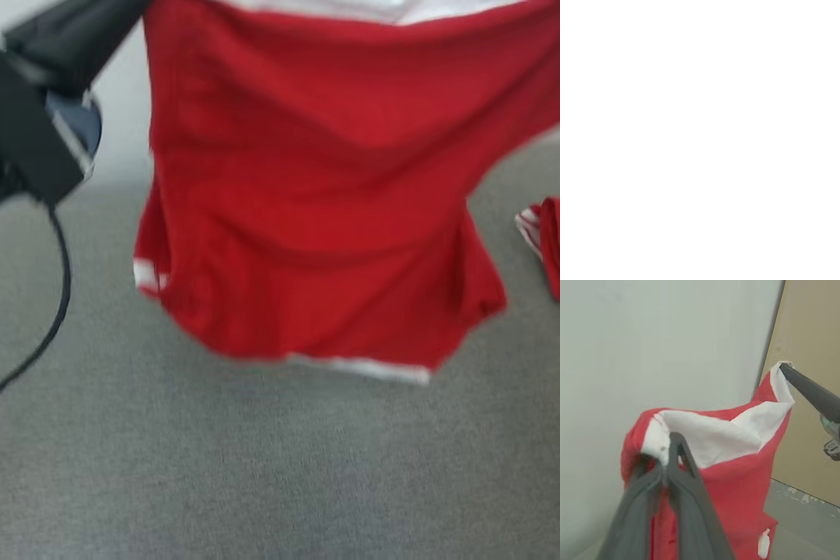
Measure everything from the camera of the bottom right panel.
- Which has the larger depth value, the point at (721, 285) or the point at (727, 372)?
- the point at (727, 372)
- How far from the camera would you say the point at (748, 311) is in inches?
- 48.1 inches
- Guess how far the point at (735, 349) is from the lens. [inches]
- 46.7 inches
- Along the viewing direction, how far away is the point at (581, 493) in inches?
- 22.5 inches
- Find the depth of the point at (613, 479). [inches]
- 26.2 inches
- Estimate depth: the point at (828, 347). [inches]
- 47.5 inches
- Distance, the point at (721, 285) to the point at (613, 479) in inches?
- 31.8 inches
